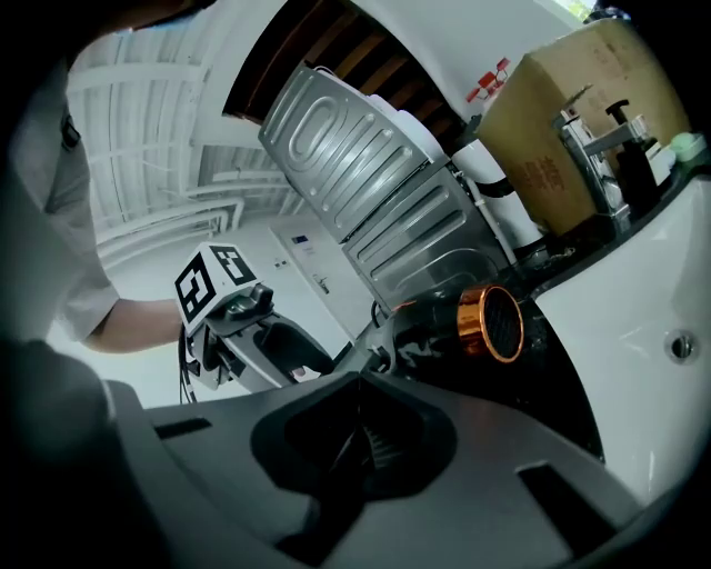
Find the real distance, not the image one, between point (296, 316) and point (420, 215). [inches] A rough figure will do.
Approximately 73 in.
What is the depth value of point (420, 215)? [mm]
It's 498 mm away.
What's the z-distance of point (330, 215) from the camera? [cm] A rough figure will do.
Somewhere near 66 cm.
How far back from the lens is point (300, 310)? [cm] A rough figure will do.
Its depth is about 205 cm.
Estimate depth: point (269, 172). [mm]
Around 1611 mm.
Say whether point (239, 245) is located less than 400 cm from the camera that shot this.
yep
